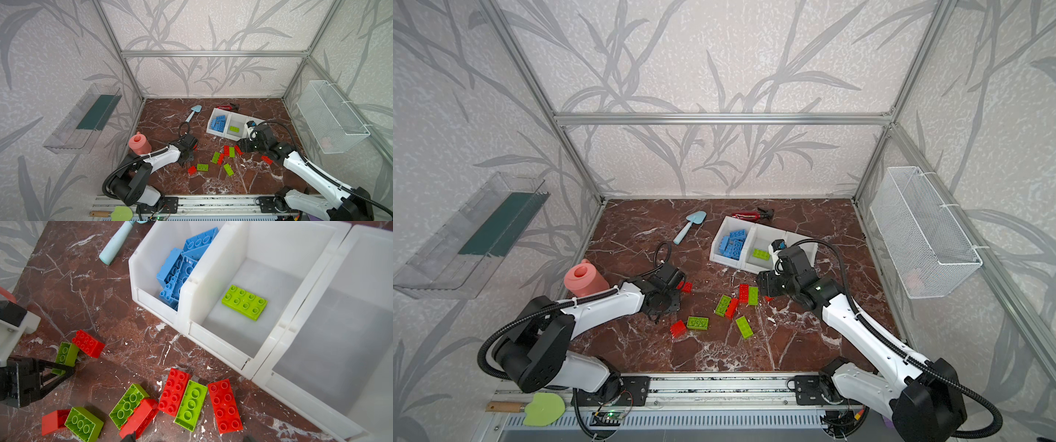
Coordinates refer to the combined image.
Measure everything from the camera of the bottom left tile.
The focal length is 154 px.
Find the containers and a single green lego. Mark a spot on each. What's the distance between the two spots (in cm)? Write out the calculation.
Containers: pixel (220, 341), depth ≈ 20.6 cm
Single green lego: pixel (245, 302), depth ≈ 23.9 cm
Difference across the image ≈ 7.6 cm
Depth difference = 23.9 − 20.6 = 3.3 cm
Distance = √(difference across the image² + depth difference²) = √(7.6² + 3.3²) = 8.3 cm
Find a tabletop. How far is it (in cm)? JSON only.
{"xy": [139, 348], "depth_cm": 29.4}
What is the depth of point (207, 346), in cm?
22.1
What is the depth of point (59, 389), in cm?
33.0
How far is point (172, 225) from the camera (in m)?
0.263
